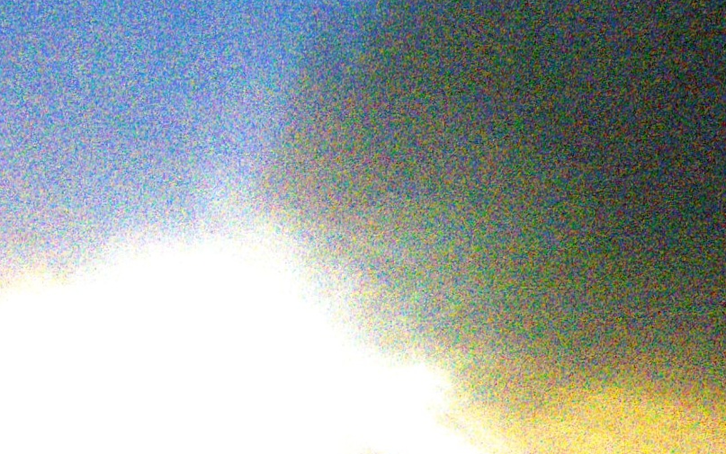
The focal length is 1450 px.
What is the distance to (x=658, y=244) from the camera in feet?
91.0

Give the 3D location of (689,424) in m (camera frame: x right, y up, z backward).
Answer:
(3.53, -2.04, -15.69)

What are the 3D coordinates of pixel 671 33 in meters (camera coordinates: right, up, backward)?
(5.43, 3.22, -25.95)

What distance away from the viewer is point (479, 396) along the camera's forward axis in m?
30.2

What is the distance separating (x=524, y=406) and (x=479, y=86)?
11.9 metres

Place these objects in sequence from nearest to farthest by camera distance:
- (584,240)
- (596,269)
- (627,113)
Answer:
1. (627,113)
2. (596,269)
3. (584,240)

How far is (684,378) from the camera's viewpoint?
17.7 metres

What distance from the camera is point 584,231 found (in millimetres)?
38504

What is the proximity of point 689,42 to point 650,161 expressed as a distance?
6683 mm

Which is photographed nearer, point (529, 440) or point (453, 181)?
point (529, 440)

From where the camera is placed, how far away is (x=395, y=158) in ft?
181

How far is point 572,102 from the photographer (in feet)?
104

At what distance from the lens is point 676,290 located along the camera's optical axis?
92.5 feet

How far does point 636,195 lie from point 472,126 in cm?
608

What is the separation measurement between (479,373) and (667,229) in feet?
29.0

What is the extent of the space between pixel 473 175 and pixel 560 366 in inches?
819

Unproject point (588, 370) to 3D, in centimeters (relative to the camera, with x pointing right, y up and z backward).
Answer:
(380, -231, -2441)

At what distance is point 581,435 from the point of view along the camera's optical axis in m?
19.0

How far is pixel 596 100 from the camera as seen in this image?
28694 mm

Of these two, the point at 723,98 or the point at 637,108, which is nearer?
the point at 723,98

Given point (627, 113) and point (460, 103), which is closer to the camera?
point (627, 113)

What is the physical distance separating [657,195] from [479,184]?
18.6m

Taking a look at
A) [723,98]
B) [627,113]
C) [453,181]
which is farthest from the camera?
[453,181]
